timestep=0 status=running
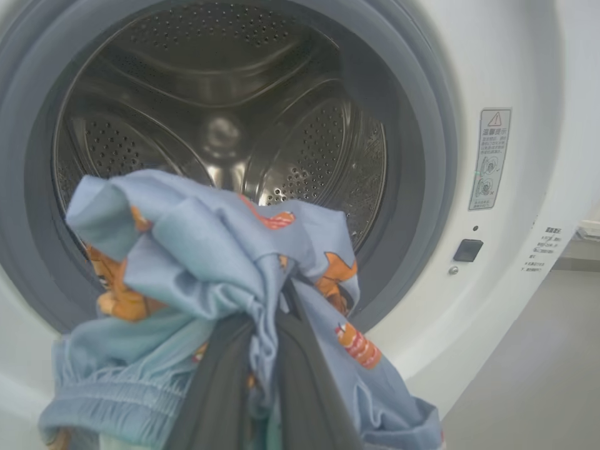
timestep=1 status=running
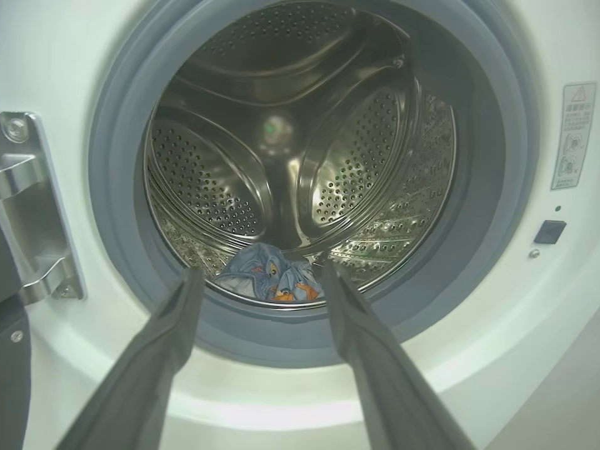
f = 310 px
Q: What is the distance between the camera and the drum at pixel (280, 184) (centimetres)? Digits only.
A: 55.3
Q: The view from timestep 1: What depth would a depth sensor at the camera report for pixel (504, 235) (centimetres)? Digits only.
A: 26.3
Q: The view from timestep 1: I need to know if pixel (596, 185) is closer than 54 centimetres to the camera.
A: Yes.
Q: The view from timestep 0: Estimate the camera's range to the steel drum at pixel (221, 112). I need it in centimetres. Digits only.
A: 46.4
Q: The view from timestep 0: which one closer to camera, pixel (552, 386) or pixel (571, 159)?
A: pixel (571, 159)
